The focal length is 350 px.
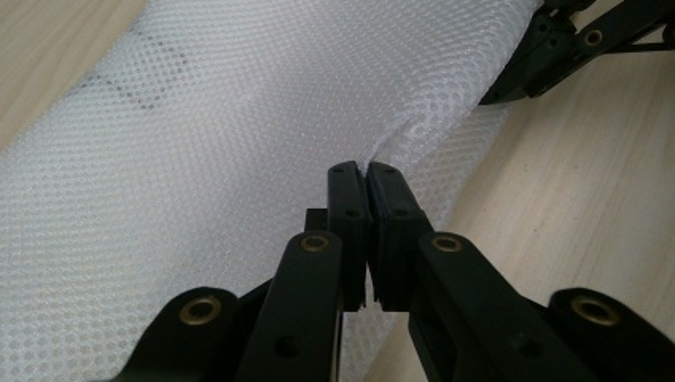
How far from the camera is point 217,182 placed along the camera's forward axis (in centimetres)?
16.4

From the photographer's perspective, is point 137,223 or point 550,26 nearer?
point 550,26

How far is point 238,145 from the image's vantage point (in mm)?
169

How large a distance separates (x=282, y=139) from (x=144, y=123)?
0.072 m

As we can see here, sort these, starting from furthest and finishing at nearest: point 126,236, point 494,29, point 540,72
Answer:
point 126,236
point 540,72
point 494,29

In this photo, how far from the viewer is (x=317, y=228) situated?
0.092 m

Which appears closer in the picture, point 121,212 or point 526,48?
point 526,48

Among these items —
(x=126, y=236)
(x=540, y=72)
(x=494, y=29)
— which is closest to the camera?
(x=494, y=29)

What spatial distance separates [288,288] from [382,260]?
0.090 feet

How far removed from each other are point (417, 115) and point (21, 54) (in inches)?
9.10

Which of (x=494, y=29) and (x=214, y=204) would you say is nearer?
(x=494, y=29)

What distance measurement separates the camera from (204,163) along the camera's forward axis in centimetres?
16.7

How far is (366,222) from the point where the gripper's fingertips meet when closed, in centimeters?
2.8

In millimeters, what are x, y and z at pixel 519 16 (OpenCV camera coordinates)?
(59, -57, 111)

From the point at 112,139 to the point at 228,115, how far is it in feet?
0.192

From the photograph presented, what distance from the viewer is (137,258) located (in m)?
0.153

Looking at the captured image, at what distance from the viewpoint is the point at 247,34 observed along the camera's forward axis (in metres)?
0.179

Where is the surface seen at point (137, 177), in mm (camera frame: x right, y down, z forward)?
(-97, -7, 166)

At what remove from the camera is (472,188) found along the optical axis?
153 mm

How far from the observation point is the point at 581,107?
6.31 inches

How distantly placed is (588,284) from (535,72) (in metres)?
0.087

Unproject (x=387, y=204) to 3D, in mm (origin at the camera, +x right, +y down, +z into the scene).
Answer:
(12, 3, 84)

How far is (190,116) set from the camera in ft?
0.570

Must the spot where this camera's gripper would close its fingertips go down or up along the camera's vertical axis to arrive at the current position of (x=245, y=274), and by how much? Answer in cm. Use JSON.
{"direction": "down", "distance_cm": 3.2}

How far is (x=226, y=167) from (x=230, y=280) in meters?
0.055

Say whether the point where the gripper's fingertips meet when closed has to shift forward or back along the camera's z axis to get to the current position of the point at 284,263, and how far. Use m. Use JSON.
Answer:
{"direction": "back", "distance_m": 0.043}

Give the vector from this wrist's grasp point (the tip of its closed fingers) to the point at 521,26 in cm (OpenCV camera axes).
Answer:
(5.1, -5.6, 0.1)
